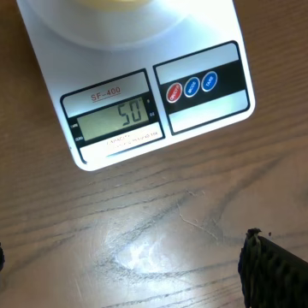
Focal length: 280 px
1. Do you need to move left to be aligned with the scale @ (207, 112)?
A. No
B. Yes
A
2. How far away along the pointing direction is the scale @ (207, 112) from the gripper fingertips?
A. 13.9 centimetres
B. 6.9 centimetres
A
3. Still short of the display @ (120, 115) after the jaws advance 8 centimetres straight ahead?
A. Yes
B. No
A
